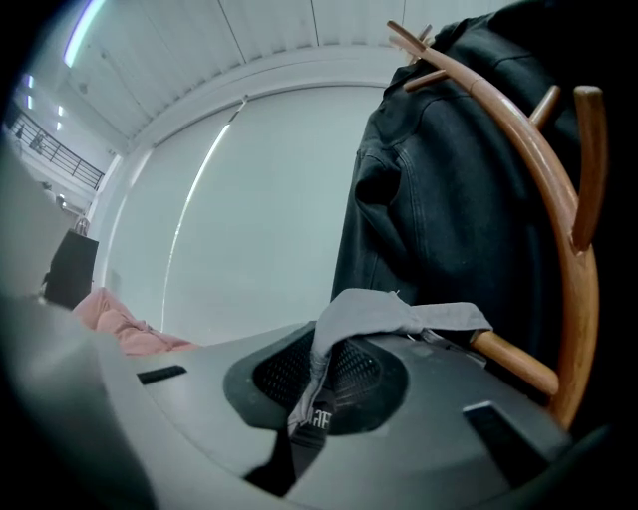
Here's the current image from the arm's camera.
How much distance separates the camera from the dark jacket @ [439, 199]?
about 15 centimetres

For this image, determine the depth of pixel [267, 213].
about 67 centimetres

Pixel [186, 233] nearer to the lens than pixel [248, 322]? Yes or no?
no

Which one's nearer, pixel [317, 169] or pixel [440, 230]?
pixel [440, 230]

Looking at this photo, what's the depth of pixel [418, 124]?
about 19 centimetres

From where this photo was taken, how far away is pixel [210, 257]?
about 66 centimetres

Straight-line distance, pixel [267, 213] to the dark jacket @ [439, 199]?
about 66 centimetres

